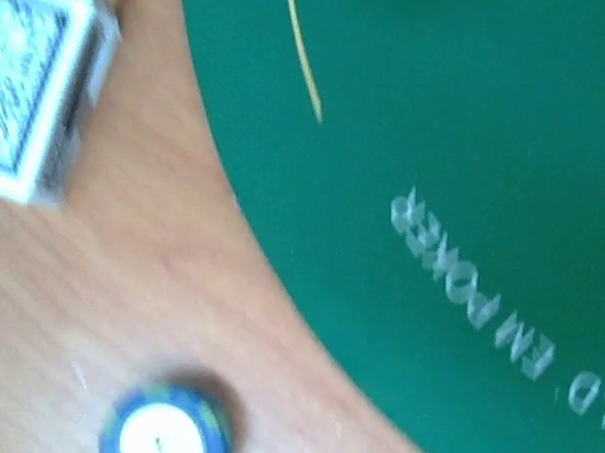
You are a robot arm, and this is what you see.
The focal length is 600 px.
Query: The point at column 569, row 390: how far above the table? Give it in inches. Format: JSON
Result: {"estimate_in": 0.0}
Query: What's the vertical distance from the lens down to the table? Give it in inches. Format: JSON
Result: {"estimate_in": 7.6}
